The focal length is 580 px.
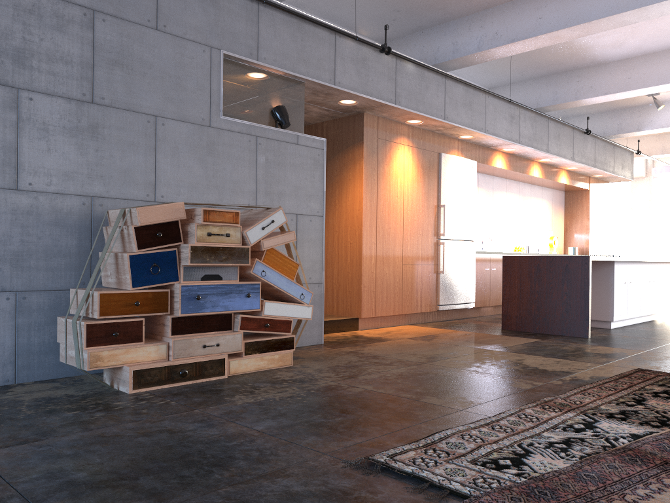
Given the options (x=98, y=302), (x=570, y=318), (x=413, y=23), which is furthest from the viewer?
(x=413, y=23)

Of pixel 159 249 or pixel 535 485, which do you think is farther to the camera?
pixel 159 249

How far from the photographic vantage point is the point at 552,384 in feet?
13.7

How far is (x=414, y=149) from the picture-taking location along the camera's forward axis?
26.0ft

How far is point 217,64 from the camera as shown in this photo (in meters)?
5.11

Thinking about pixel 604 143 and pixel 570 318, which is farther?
pixel 604 143

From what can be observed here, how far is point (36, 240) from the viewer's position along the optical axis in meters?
4.07

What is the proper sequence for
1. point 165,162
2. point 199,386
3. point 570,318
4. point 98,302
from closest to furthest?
point 98,302
point 199,386
point 165,162
point 570,318

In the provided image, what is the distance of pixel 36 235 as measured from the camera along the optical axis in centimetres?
407

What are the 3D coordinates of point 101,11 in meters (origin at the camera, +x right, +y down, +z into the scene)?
(-1.95, -1.90, 4.37)

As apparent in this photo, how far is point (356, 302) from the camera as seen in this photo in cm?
726

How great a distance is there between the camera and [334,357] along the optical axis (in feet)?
17.1

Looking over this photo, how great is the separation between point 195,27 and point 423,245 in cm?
428

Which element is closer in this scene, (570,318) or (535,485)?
(535,485)

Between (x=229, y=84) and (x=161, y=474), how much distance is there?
3.91 metres

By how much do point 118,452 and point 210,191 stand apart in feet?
9.48

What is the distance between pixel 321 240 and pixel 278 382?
221 cm

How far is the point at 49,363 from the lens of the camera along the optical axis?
4140 mm

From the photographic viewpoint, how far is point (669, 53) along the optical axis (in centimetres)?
833

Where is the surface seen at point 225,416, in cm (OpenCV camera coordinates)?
(-75, 85, 323)

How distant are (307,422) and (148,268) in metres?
1.66

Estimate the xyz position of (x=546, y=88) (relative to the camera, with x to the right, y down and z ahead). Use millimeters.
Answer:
(3088, -2918, 9611)

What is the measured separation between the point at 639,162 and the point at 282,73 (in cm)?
1354
